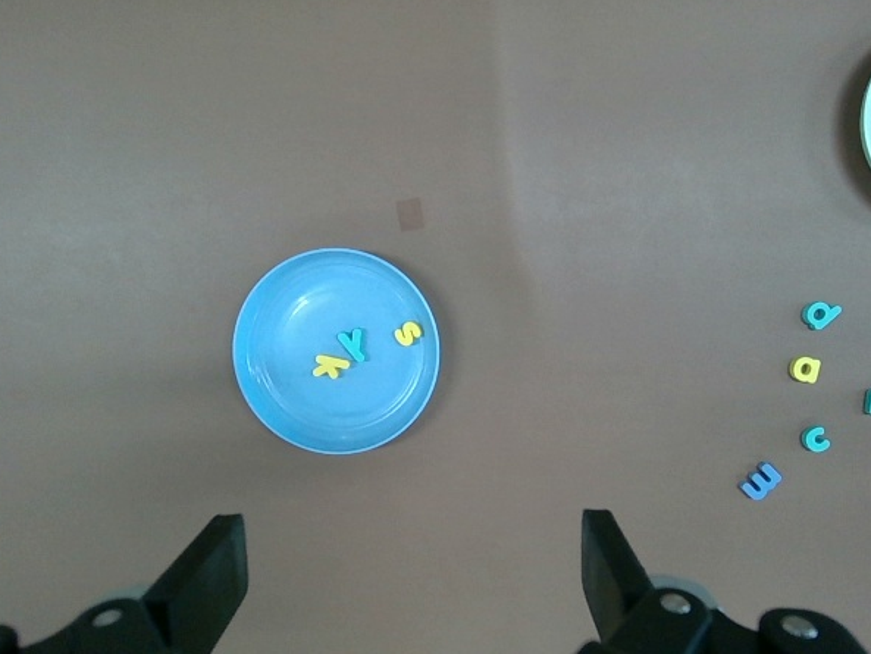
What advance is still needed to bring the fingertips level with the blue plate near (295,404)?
39.6 cm
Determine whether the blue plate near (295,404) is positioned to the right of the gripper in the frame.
No
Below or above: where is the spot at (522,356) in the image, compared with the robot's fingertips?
Above
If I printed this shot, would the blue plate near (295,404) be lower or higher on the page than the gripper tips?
Higher
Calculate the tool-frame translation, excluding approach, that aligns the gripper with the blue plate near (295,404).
14.6 cm left and 6.9 cm down
